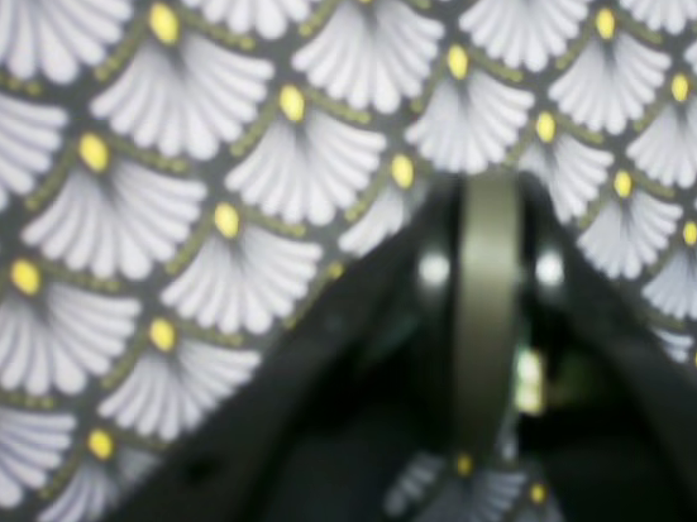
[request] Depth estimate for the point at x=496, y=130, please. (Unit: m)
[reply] 0.154 m.
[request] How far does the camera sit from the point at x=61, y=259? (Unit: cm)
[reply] 14.8 cm.
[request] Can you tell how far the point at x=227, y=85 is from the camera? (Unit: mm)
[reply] 143 mm.
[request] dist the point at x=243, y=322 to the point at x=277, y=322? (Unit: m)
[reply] 0.007 m.
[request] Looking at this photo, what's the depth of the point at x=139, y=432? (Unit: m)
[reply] 0.160 m.
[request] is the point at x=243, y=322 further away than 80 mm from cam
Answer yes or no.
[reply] Yes.
